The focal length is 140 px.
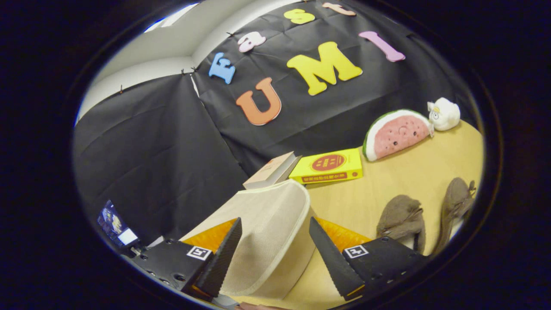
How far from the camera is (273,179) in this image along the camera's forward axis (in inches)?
19.81

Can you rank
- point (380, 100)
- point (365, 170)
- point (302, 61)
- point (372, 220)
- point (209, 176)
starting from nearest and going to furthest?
point (372, 220) < point (365, 170) < point (380, 100) < point (302, 61) < point (209, 176)

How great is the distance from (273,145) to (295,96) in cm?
39.0

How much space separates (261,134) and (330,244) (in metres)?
0.896

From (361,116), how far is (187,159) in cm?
112.0

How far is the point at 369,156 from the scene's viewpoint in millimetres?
417

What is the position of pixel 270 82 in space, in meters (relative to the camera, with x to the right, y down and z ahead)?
(-0.055, -0.550, 0.767)

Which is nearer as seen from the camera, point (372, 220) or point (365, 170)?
point (372, 220)

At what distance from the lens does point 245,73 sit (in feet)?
2.651

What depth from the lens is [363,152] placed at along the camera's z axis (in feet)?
1.470

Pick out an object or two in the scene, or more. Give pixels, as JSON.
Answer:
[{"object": "plain white wall", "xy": [137, 70]}, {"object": "pale wooden tabletop", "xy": [413, 172]}, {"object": "small lit screen", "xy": [115, 226]}]

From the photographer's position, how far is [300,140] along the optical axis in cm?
82.6

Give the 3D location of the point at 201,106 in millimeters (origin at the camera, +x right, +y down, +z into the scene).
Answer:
(-689, -512, 1001)

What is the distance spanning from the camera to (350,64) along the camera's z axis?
512 mm

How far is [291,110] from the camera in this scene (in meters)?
0.786

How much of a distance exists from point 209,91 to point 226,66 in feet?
0.975

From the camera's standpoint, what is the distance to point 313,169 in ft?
1.567
